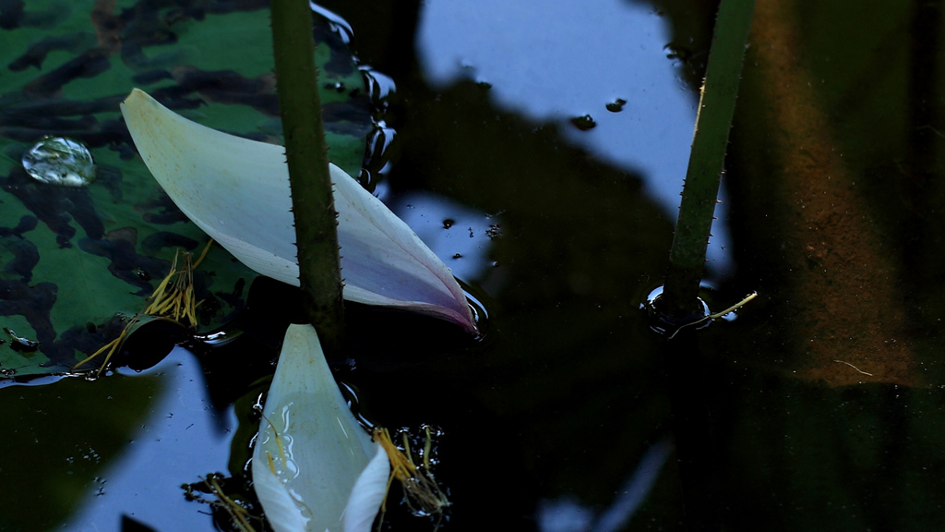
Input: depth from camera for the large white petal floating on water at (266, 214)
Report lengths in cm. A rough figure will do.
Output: 28 cm.
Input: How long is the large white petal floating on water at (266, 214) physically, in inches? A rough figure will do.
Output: 4 in.
